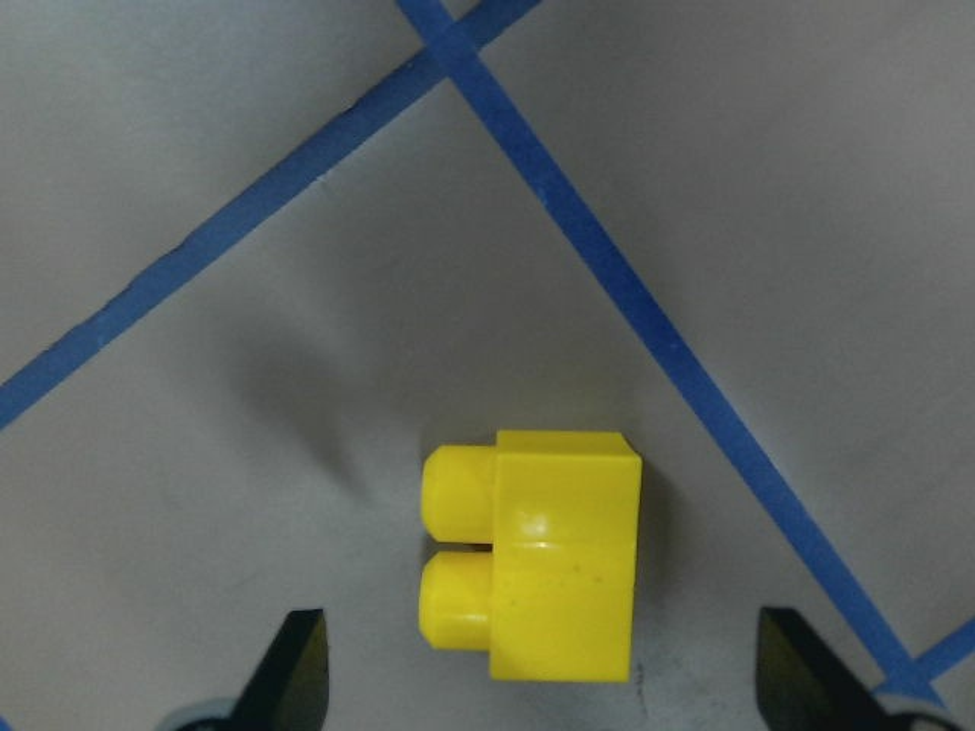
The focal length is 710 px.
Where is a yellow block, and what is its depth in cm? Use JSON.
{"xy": [543, 602], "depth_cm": 18.7}
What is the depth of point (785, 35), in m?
0.195
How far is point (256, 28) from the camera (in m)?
0.193
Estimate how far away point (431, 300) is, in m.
0.203
